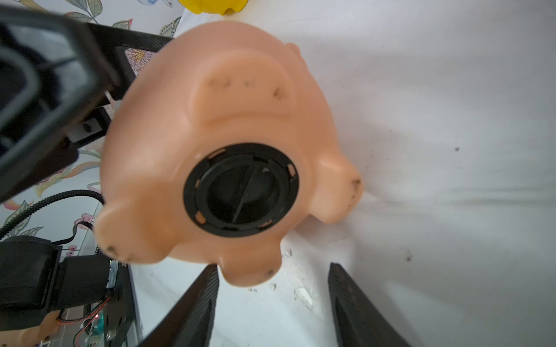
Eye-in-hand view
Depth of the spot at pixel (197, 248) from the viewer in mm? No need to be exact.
84 mm

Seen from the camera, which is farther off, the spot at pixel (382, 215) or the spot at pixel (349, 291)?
The spot at pixel (382, 215)

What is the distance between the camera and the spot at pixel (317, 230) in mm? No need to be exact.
119 mm

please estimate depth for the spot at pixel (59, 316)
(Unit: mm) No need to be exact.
252 mm

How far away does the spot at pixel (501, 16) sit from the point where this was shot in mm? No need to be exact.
87 mm

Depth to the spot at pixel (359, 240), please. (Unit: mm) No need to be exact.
104 mm

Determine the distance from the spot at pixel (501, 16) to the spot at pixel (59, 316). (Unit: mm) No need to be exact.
480 mm

